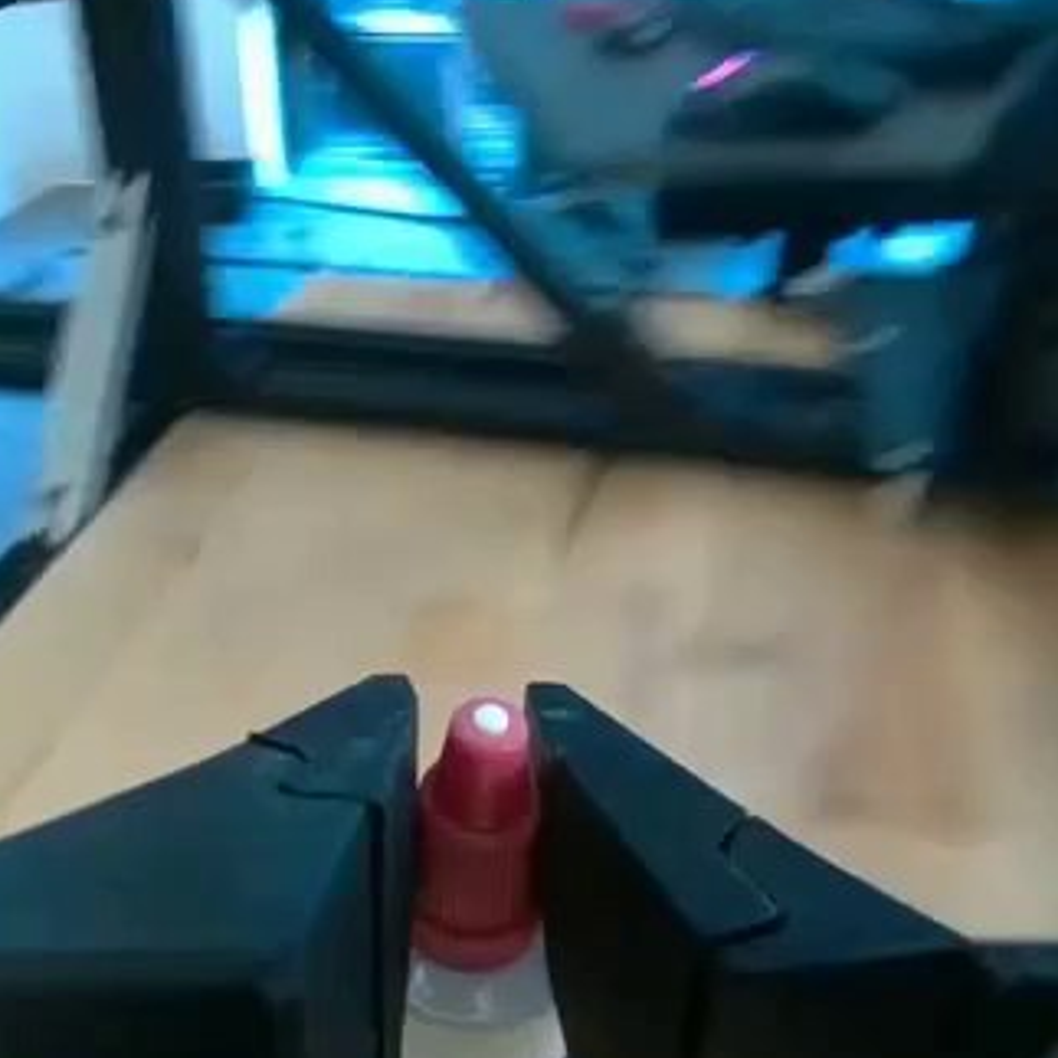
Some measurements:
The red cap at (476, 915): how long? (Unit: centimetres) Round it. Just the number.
2
